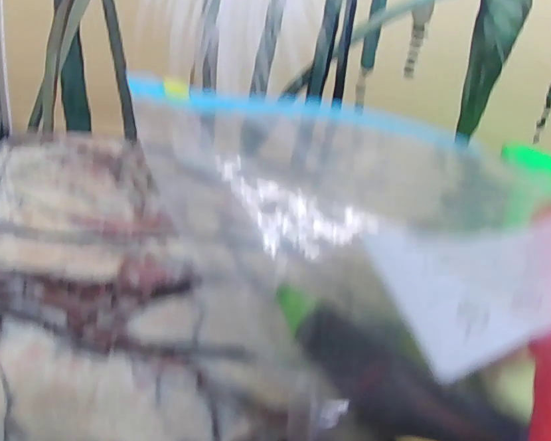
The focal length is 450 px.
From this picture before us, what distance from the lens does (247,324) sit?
0.254 m

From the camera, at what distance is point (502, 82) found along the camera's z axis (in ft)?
1.361

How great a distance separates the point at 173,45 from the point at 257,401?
0.331m

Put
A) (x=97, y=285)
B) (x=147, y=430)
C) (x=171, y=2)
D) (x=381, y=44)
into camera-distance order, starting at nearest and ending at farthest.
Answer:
(x=147, y=430)
(x=97, y=285)
(x=171, y=2)
(x=381, y=44)

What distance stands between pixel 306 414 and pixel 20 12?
0.444 m

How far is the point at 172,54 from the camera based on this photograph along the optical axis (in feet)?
1.321

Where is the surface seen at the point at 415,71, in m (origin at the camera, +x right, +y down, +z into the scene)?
(0.148, -0.150, 0.414)

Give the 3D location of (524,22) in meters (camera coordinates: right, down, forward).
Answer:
(0.282, -0.213, 0.374)

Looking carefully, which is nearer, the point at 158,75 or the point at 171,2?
the point at 171,2

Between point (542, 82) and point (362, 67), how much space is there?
0.226 metres

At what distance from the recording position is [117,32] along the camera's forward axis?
1.266 ft

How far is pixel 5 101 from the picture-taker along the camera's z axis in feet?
1.359

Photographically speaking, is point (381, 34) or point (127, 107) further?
point (127, 107)

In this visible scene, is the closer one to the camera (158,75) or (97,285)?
(97,285)

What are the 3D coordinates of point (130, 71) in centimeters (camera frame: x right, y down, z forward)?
(-14.0, -15.2, 41.1)

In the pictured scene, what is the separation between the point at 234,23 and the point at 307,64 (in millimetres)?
80

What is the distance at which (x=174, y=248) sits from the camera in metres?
0.295

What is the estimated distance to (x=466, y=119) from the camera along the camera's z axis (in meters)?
0.441

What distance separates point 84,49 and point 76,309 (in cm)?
28.7

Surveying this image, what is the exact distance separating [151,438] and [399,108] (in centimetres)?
38.4

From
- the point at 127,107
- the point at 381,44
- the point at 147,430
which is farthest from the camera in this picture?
the point at 127,107

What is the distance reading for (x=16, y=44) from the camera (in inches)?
15.03

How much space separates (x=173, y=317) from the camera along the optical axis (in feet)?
0.808
